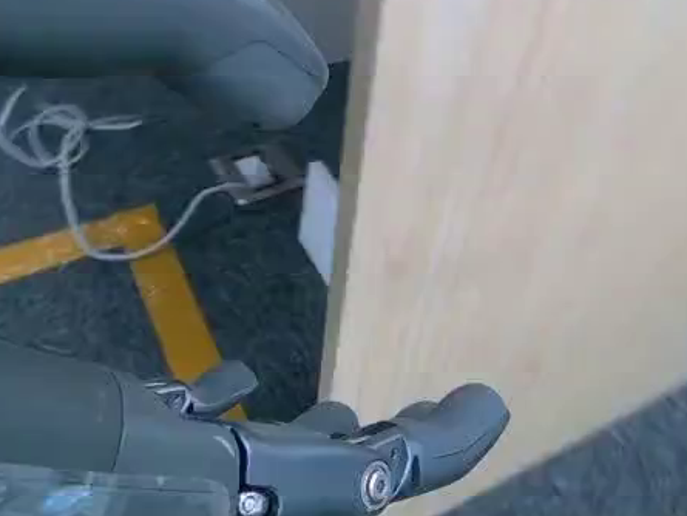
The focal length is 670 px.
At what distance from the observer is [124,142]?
1052 mm

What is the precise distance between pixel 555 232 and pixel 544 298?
7.5cm

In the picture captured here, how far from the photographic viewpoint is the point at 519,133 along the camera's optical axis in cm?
29.7

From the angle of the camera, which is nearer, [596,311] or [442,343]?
[442,343]

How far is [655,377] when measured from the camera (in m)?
0.763

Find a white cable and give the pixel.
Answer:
(59,161)

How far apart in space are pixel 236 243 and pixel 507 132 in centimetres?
69.8

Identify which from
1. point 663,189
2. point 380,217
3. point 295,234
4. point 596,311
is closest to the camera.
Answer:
point 380,217

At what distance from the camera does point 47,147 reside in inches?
40.53

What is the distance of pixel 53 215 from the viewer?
944mm

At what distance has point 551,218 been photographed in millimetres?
368

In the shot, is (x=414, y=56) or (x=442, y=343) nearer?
(x=414, y=56)

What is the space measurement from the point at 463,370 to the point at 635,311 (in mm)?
184

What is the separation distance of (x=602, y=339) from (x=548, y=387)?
65mm

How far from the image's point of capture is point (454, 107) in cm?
26.3

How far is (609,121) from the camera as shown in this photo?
0.325m

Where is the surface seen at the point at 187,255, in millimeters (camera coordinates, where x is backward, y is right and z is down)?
(-925, -217, -4)

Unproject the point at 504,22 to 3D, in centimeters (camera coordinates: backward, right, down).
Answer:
(-24.2, 5.9, -8.6)
